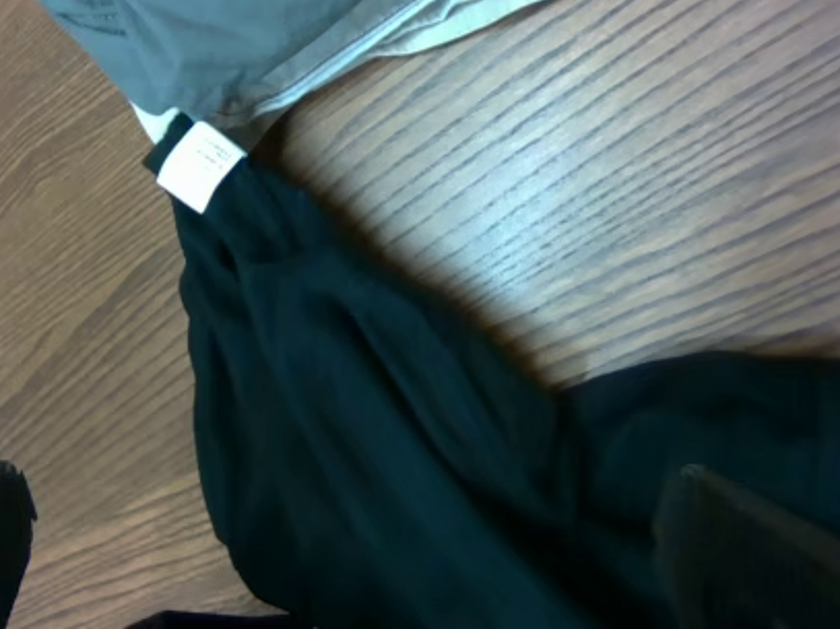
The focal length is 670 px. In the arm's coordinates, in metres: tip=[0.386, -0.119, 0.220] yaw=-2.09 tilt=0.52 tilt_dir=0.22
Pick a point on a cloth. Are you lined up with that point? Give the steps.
Cloth: at (434, 493)
Going straight down, the gripper lands at: (526, 308)
Gap right in the picture ≈ -0.036 m
Gap up in the picture ≈ -0.083 m
Picture right, in the arm's axes = (cos(yaw), sin(yaw)) = (cos(-2.09), sin(-2.09)) = (-0.496, -0.868)
Picture up, in the arm's axes = (-sin(yaw), cos(yaw)) = (0.868, -0.496)
Move = gap right × picture right + gap up × picture up = -0.036 × (-0.496, -0.868) + (-0.083) × (0.868, -0.496) = (-0.054, 0.072) m
New position = tip + move = (0.386, -0.119) + (-0.054, 0.072) = (0.332, -0.047) m
Length of the move = √((-0.054)² + 0.072²) = 0.090 m
Lined up (within 0.02 m)? 0.090 ≥ 0.02, so no
